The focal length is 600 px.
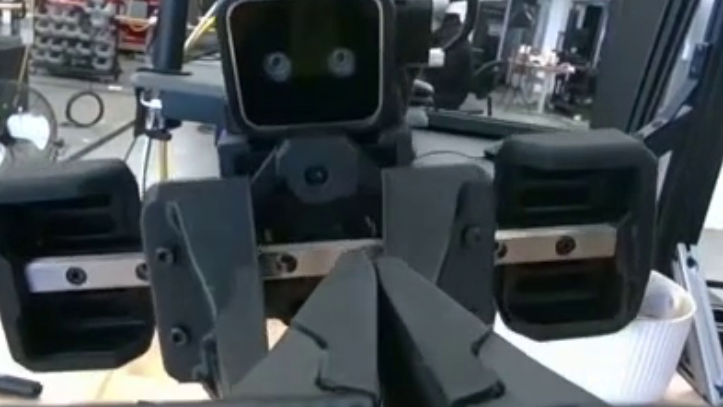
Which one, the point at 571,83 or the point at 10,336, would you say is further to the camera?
the point at 571,83

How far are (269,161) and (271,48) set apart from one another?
0.032 metres

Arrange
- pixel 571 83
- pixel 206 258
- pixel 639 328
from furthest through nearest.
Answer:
pixel 571 83 > pixel 639 328 > pixel 206 258

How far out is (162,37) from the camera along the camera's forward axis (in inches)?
35.52

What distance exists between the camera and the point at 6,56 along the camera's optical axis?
331.2cm

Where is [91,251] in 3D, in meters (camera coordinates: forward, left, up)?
(0.169, 0.079, -0.014)

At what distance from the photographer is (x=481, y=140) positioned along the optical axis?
114.0 centimetres

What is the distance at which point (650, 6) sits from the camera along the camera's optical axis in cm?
365.2

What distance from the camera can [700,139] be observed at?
1.832 ft

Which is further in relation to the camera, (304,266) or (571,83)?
(571,83)

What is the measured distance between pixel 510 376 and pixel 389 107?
115 millimetres

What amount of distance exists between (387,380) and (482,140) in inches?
42.74

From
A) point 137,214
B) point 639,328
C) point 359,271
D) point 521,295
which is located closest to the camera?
point 359,271

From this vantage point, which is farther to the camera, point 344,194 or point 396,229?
point 344,194

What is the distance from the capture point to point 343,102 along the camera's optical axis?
0.553 ft

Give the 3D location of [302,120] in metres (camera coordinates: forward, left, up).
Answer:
(0.170, 0.017, 0.024)

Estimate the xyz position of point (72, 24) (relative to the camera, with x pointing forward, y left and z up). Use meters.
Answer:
(4.395, 2.234, 1.377)

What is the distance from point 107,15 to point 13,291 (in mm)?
4948

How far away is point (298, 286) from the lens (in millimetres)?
175

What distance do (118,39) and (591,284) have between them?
4.999 m

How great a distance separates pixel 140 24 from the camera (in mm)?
4605

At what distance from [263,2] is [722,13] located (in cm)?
52.3

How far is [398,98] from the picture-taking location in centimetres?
17.2
